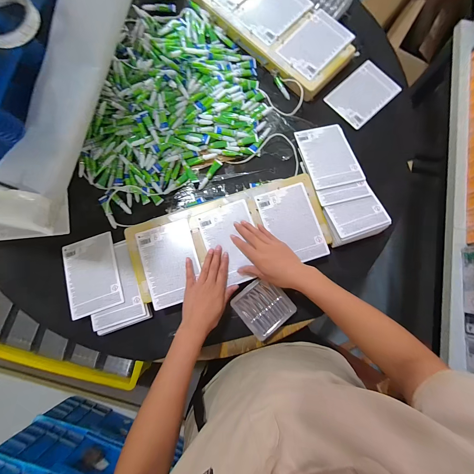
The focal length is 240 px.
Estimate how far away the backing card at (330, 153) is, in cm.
58.0
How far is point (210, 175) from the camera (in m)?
0.57
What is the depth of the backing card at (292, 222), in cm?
53.4
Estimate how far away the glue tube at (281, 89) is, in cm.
61.5
